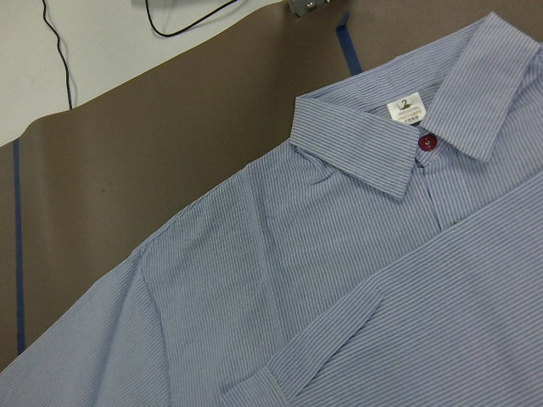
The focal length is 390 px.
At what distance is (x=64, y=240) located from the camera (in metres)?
0.413

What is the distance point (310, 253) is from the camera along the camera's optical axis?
0.313 m

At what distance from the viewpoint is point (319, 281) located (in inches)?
12.12

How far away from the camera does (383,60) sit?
33.6cm

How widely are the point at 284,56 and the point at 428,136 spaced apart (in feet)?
0.516

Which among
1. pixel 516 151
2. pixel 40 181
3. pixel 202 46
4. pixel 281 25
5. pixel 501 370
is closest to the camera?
pixel 501 370

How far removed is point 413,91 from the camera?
31.8cm

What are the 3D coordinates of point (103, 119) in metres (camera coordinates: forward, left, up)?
(0.436, 0.189, 0.093)

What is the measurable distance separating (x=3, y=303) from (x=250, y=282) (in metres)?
0.289

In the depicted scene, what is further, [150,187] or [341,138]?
[150,187]

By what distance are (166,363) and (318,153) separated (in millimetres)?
219

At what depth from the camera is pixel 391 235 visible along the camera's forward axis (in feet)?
0.968

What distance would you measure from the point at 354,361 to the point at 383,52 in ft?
0.828

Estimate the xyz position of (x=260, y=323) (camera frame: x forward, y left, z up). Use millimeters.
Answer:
(315, 10, -98)

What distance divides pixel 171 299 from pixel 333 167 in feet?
0.601

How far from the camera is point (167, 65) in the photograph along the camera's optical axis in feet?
1.381

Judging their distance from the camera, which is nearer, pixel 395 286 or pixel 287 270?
pixel 395 286

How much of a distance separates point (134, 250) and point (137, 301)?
0.161 ft

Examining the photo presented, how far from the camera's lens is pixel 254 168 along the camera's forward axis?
0.350m

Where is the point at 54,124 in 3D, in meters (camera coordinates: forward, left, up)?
(0.461, 0.256, 0.092)

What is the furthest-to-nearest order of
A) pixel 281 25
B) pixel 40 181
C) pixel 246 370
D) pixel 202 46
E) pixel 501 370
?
pixel 40 181 → pixel 202 46 → pixel 281 25 → pixel 246 370 → pixel 501 370

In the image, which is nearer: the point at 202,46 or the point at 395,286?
the point at 395,286

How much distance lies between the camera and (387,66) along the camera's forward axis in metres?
0.331
